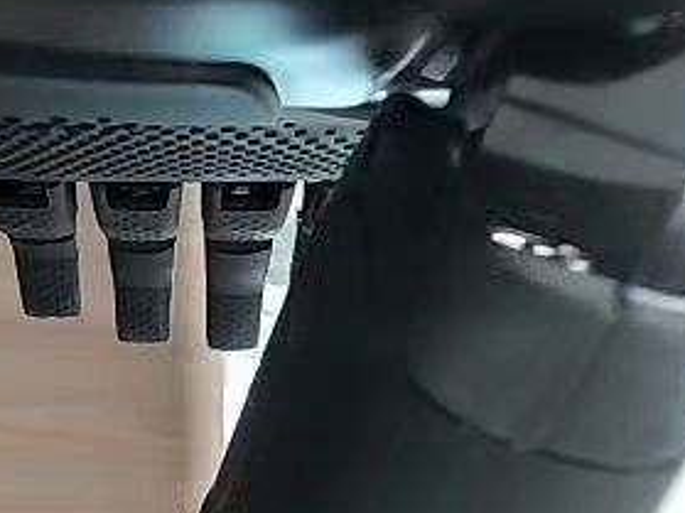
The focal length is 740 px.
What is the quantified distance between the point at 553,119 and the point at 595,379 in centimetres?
1.8

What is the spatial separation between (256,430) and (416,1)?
0.121 feet

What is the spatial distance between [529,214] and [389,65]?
15 mm

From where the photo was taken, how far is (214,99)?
62mm

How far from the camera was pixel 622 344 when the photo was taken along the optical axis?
0.178 ft

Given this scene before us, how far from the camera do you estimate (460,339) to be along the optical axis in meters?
0.056

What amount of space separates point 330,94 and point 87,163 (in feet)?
0.141

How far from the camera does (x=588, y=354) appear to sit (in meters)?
0.055

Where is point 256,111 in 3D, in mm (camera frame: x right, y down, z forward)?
(-8, -13, 66)

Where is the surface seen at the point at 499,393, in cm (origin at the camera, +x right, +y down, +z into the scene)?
(1.1, 1.0, 5.6)

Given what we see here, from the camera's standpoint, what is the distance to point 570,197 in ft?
0.186

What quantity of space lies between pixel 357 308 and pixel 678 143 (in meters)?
0.025

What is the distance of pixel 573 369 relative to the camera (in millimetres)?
55

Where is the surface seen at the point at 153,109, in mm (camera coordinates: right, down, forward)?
(-16, -13, 64)

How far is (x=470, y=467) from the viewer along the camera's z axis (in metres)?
0.058

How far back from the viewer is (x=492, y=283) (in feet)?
0.181

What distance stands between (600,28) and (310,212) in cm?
8.6

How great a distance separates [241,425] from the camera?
6.8cm
